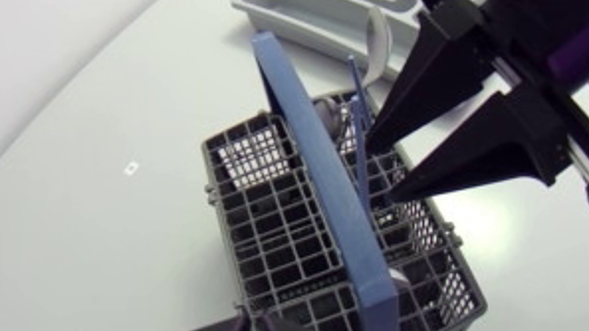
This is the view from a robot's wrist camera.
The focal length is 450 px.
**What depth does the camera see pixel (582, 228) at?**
38.8 centimeters or so.

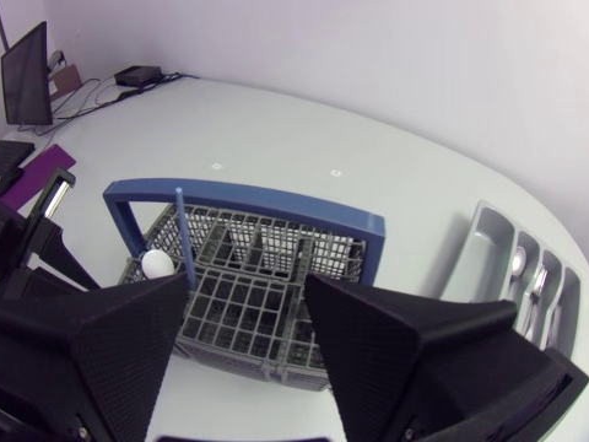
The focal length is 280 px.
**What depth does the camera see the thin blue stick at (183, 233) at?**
17.5 centimeters or so.

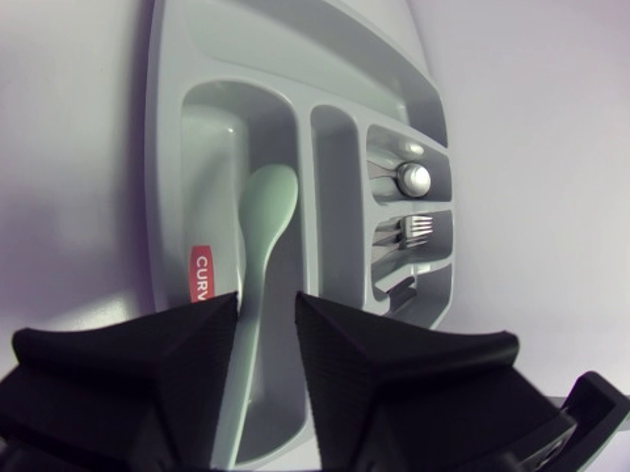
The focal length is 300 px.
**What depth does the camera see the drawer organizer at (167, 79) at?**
8.7 centimeters or so.

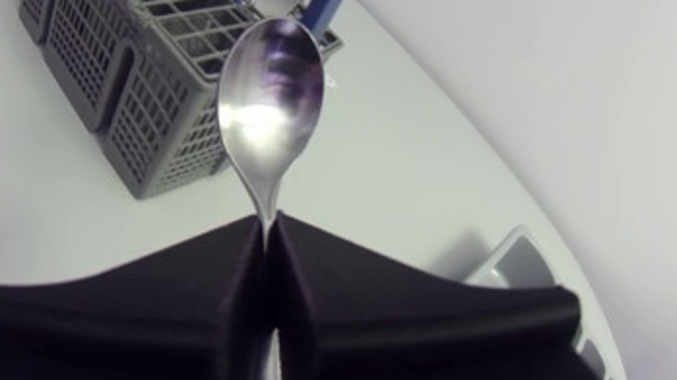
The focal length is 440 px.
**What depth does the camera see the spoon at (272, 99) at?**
10.1 centimeters or so.

